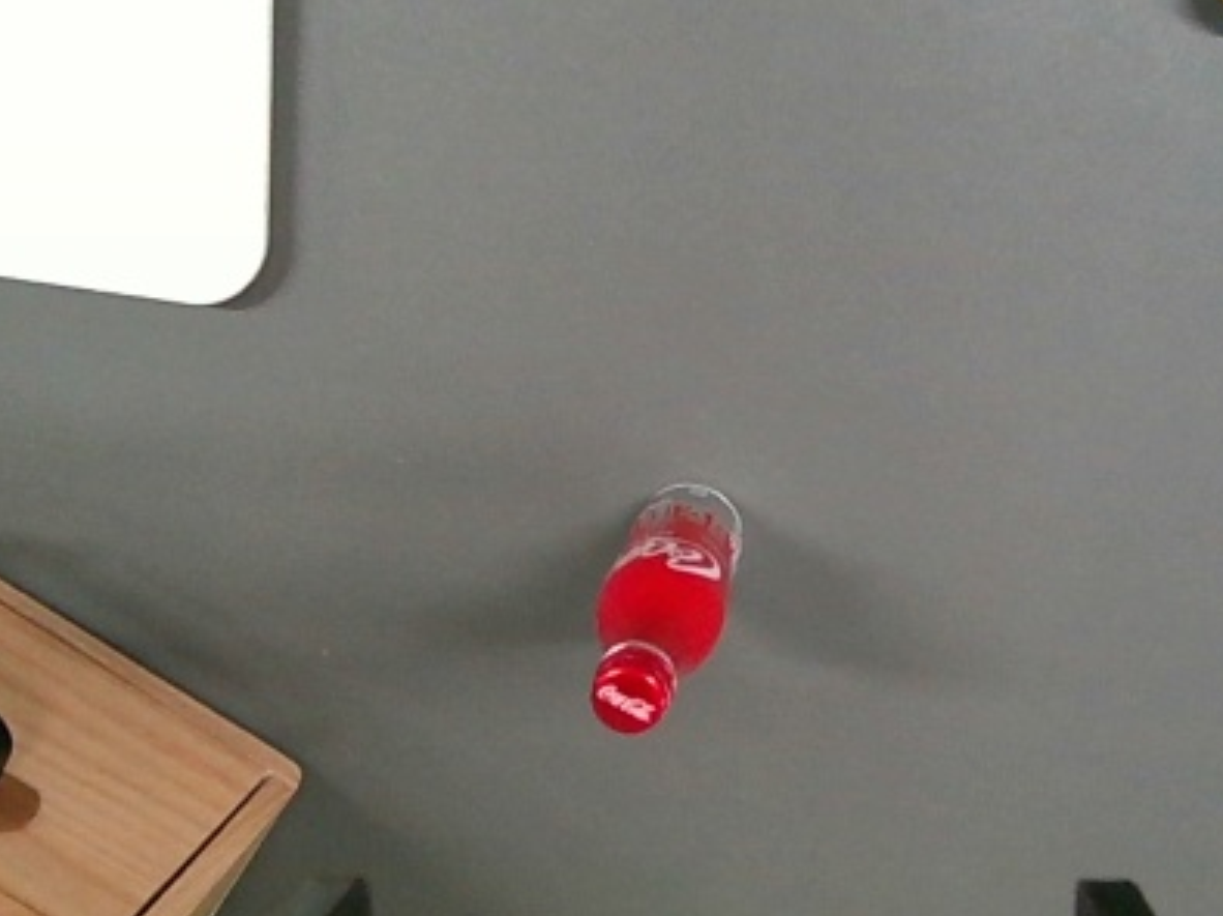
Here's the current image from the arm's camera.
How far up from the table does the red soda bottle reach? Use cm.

18.2

